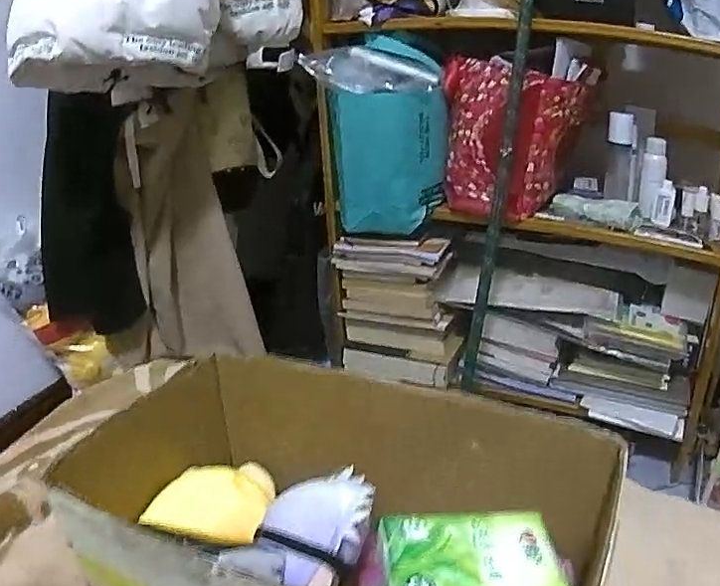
Q1. Is the yellow plush located at 212,506 more distant from the camera than 60 centimeters? Format: JSON
A1. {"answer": false}

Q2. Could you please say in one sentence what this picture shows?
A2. An open cardboard box with a few soft-looking items and a green package inside sits in front of a cluttered shelf and some hanging clothes.

Q3. Looking at this photo, what's the depth of the white-haired plush doll located at 316,525 (centimeters)? No need to be exact. Format: JSON
A3. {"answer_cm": 26}

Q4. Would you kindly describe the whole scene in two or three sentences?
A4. In the foreground, an open cardboard box holds a yellow item, a pale purple item with a dark band and a bright green package. Behind it, a wooden shelf holds a teal bag, a red patterned bag, bottles and stacks of books and papers. Clothes in white, black and beige hang to the left of the shelf.

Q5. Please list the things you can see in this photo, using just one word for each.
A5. Box, package, plush, shelf, bags, books, papers, bottles, clothes

Q6. Between the spot at 683,366 and the green tissue pack located at 469,573, which is further from where the shot was taken? Format: JSON
A6. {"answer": "spot at 683,366"}

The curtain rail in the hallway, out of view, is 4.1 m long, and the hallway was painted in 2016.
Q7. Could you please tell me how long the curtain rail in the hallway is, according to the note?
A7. 4.1 m long

